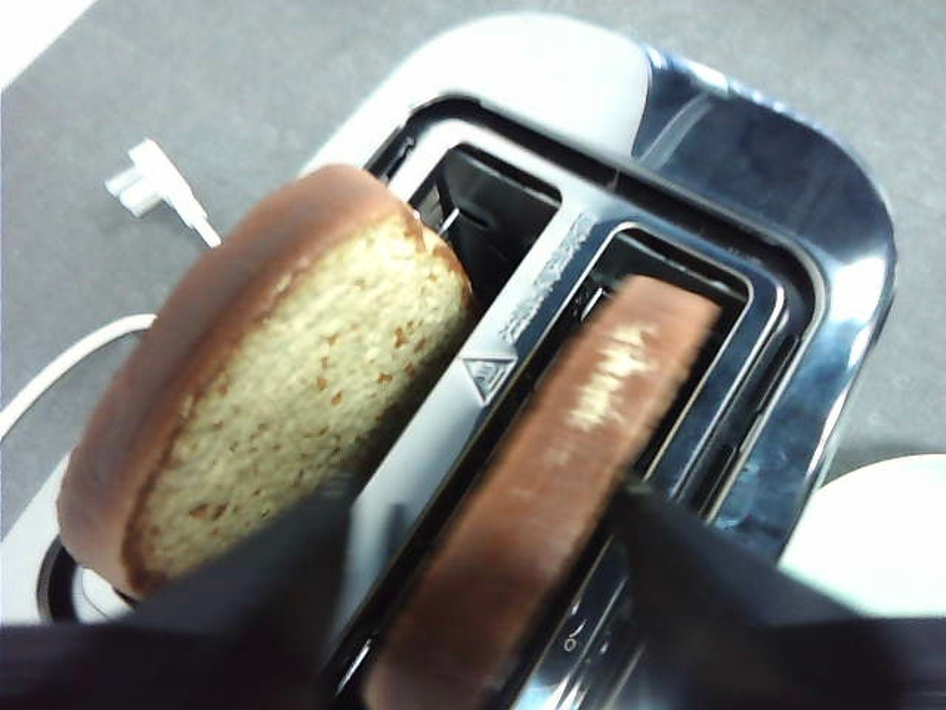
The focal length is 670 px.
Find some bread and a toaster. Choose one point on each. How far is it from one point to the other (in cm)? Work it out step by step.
Bread: pixel (281, 370), depth ≈ 15.0 cm
Toaster: pixel (580, 159), depth ≈ 19.4 cm
Difference across the image ≈ 9.5 cm
Depth difference = 19.4 - 15.0 = 4.4 cm
Straight-line distance = sqrt(difference across the image^2 + depth difference^2) = sqrt(9.5^2 + 4.4^2) = 10.5 cm
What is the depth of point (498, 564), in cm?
12.6
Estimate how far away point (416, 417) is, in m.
0.173
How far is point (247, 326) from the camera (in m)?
0.139
